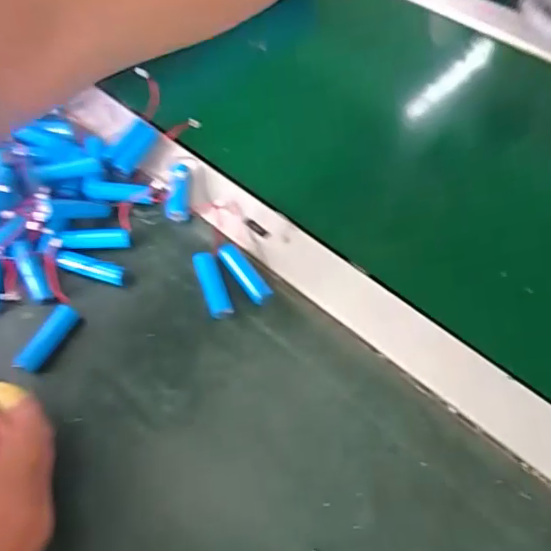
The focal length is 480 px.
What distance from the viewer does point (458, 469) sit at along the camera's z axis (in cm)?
28.6

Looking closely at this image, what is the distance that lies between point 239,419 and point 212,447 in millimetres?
24

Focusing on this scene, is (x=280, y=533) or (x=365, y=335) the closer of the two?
(x=280, y=533)

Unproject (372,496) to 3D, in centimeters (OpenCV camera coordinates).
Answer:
(5.8, 13.3, 28.3)

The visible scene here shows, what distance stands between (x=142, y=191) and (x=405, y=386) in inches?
9.95

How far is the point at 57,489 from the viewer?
11.48 inches

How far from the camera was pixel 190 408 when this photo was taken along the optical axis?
32.1 centimetres

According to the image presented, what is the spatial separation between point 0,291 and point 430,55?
21.83 inches

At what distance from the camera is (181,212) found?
0.386m

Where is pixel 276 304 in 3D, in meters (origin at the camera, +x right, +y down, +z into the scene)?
(0.001, 0.022, 0.351)

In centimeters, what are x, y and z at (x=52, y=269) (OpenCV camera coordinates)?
(-16.8, -0.4, 37.2)

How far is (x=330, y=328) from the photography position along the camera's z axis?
0.340 m

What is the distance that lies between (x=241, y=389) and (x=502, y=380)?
0.174 meters

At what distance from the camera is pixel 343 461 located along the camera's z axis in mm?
294

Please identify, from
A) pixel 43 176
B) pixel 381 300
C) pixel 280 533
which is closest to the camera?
pixel 280 533

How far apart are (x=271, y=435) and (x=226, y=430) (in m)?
0.029

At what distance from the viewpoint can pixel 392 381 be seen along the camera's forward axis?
0.317 meters

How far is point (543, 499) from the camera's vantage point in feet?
0.902

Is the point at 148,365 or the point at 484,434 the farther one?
the point at 148,365

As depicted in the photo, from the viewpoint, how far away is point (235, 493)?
0.290m

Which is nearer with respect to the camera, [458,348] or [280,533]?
[280,533]

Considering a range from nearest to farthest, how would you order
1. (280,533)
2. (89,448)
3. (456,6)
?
1. (280,533)
2. (89,448)
3. (456,6)

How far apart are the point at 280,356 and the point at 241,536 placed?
114 millimetres
